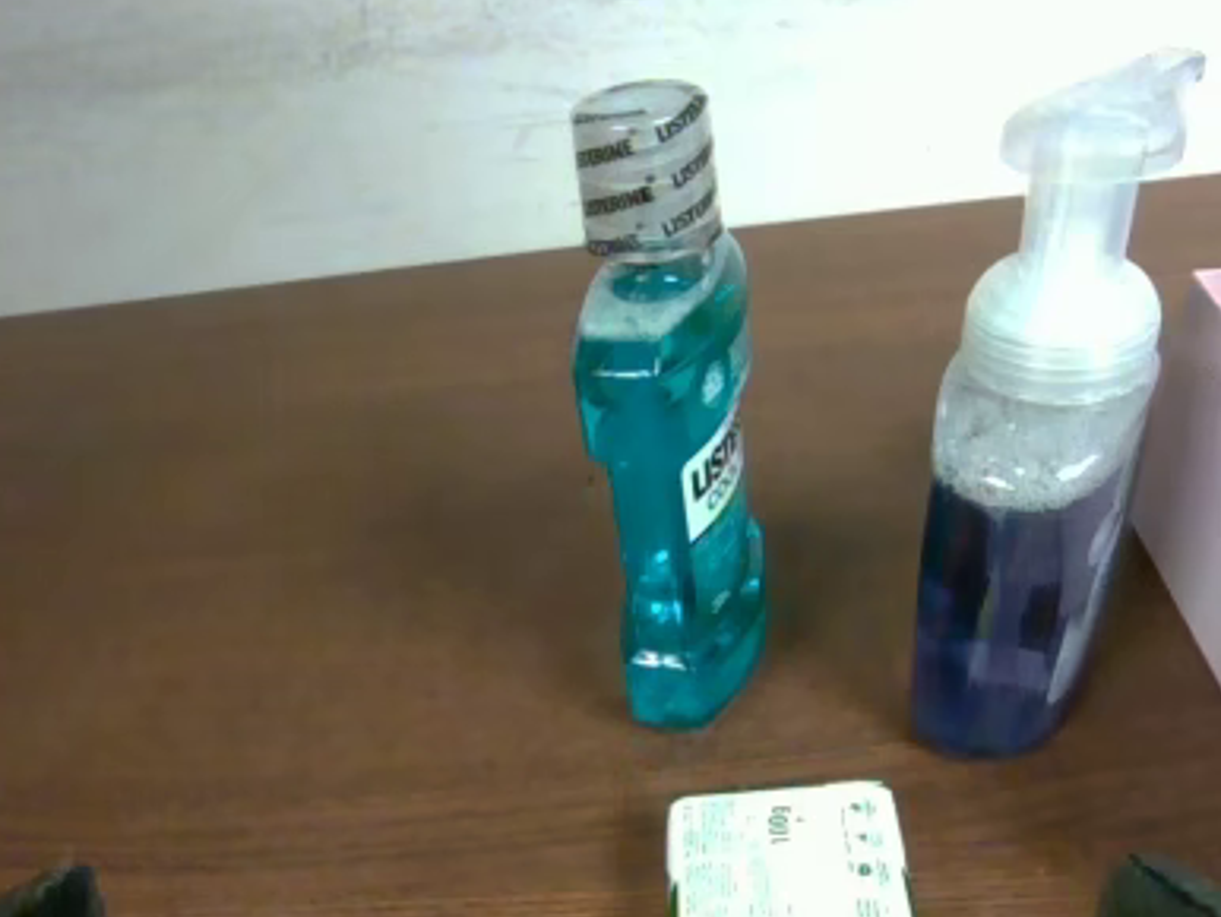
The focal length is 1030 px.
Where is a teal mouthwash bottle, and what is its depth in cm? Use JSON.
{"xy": [659, 362], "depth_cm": 23.6}
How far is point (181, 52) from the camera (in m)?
0.523
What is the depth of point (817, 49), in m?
0.516
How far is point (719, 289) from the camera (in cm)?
24.5
